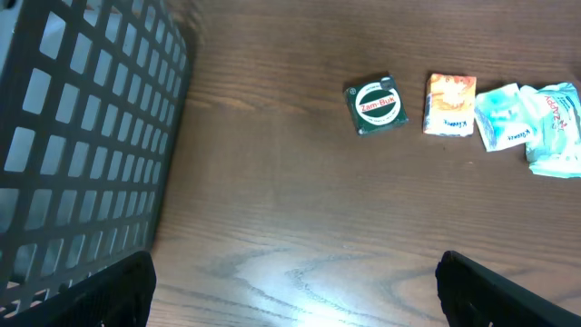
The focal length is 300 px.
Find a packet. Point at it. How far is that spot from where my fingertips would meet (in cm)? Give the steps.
Where the fingertips would meet: pixel (289, 268), depth ~ 9.5 cm
Packet: pixel (554, 150), depth ~ 34.1 cm
Forward = object depth - fingertip depth = 34.1 - 9.5 = 24.6 cm
Right of the fingertips ~ 30.7 cm
Down from the fingertips ~ -5.0 cm
Total distance = sqrt(forward**2 + right**2 + down**2) = sqrt(24.6**2 + 30.7**2 + (-5.0)**2) = 39.7 cm
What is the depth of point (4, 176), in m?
0.16
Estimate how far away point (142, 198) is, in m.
0.33
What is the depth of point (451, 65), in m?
0.40
